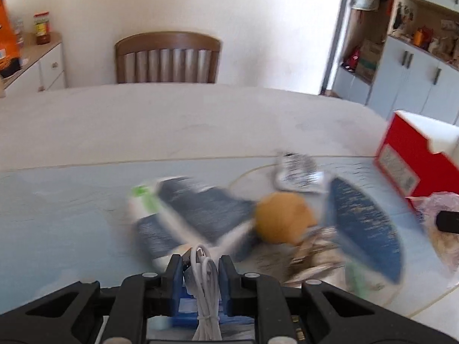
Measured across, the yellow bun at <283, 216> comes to 2.3 in.
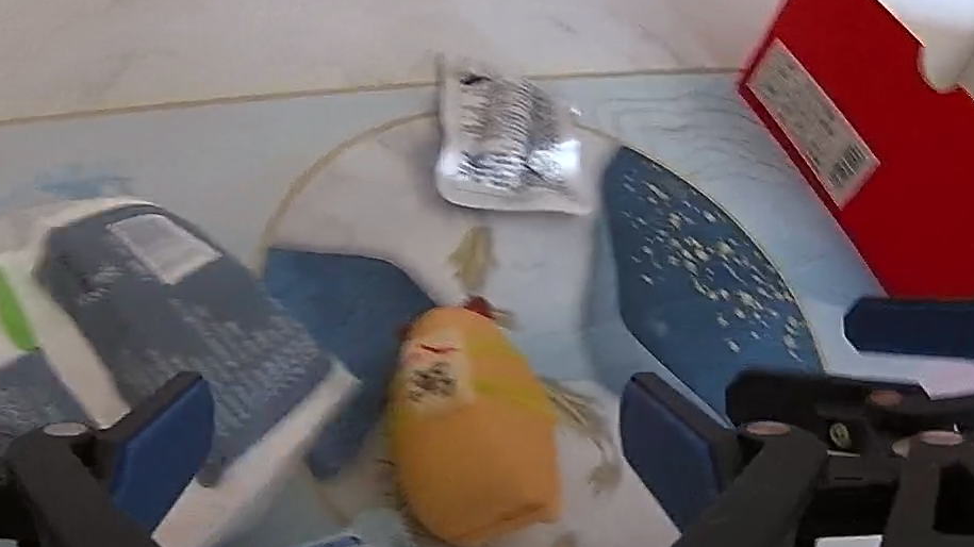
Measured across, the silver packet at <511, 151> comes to 2.5 in.
